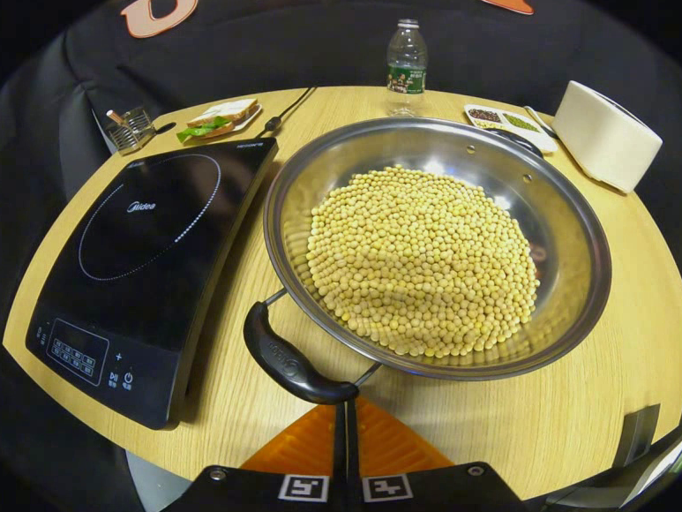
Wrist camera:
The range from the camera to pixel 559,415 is 137 millimeters.
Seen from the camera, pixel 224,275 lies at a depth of 245 millimeters.
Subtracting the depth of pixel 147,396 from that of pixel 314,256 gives 90 millimeters.
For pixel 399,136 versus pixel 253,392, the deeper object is pixel 399,136.
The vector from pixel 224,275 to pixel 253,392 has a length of 122 millimeters.
